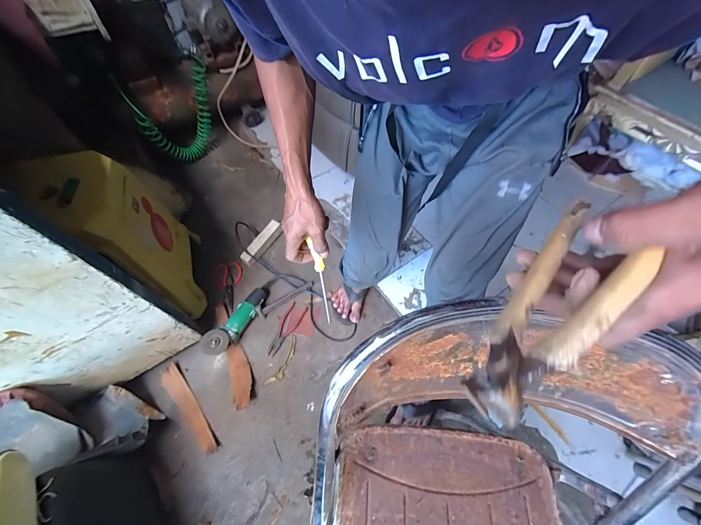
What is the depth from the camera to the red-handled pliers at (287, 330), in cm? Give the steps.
Opposite edges: (295, 305), (267, 353)
Actual size parallel to the image plane ≈ 18.5 cm
Size in the image = √((295 − 267)² + (353 − 305)²) = 56 px
Focal length ≈ 310 px
Depth = focal length × actual size / size in the image = 310 × 18.5 / 56 = 102.4 cm
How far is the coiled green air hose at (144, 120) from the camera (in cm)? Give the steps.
Opposite edges: (115, 82), (205, 154)
Actual size parallel to the image plane ≈ 51.3 cm
Size in the image = √((205 − 115)² + (154 − 82)²) = 115 px
Depth = focal length × actual size / size in the image = 310 × 51.3 / 115 = 138.3 cm
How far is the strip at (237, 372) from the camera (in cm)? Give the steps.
Opposite edges: (235, 344), (245, 407)
Actual size parallel to the image plane ≈ 19.7 cm
Size in the image = √((245 − 235)² + (407 − 344)²) = 64 px
Depth = focal length × actual size / size in the image = 310 × 19.7 / 64 = 95.4 cm
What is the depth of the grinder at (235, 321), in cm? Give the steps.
Opposite edges: (203, 352), (269, 292)
Actual size parallel to the image plane ≈ 28.7 cm
Size in the image = √((269 − 203)² + (352 − 292)²) = 89 px
Depth = focal length × actual size / size in the image = 310 × 28.7 / 89 = 100.0 cm
